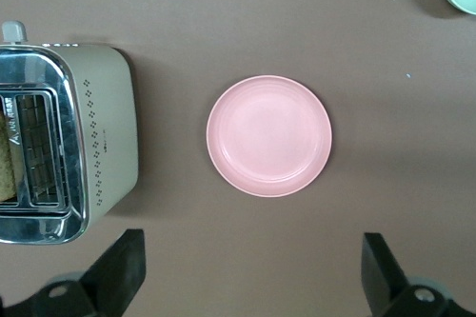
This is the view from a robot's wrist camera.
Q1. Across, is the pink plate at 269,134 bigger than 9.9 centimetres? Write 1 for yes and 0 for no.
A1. 1

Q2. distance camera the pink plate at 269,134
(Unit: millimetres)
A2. The range from the camera to the pink plate at 269,134 is 606 millimetres.

